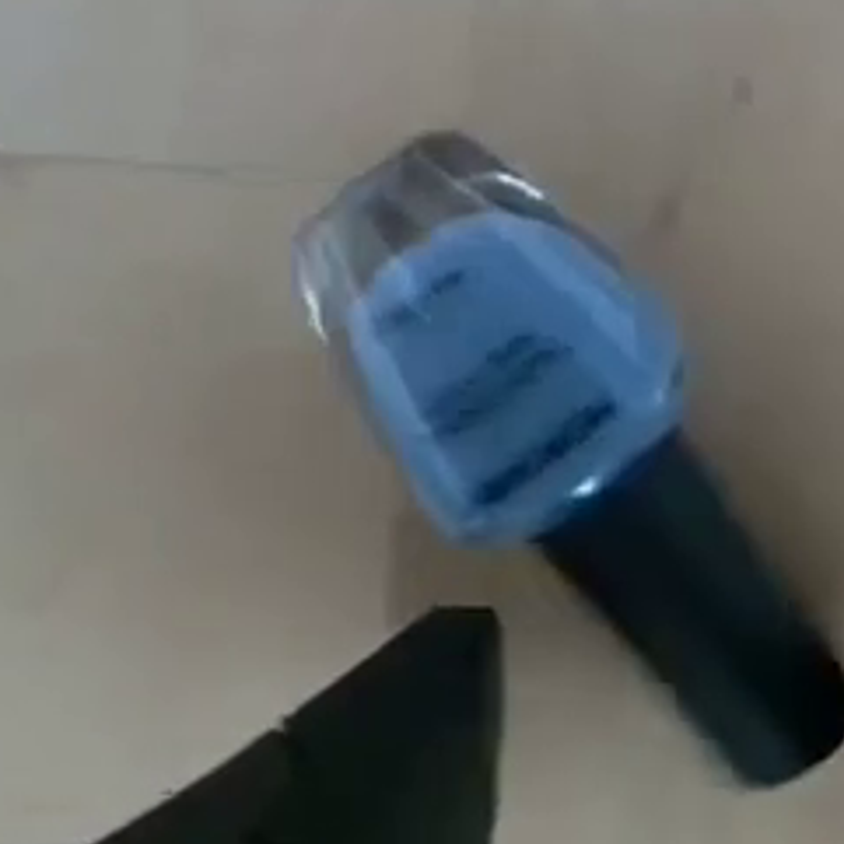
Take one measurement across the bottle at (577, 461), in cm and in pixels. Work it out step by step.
Physical span ~ 6.6 cm
Edge pixels: (390, 158), (777, 784)
Span in pixels = sqrt((777 - 390)**2 + (784 - 158)**2) = 736 px
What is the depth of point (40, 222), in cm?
9.6
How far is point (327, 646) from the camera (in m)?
0.11
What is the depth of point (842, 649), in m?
0.11
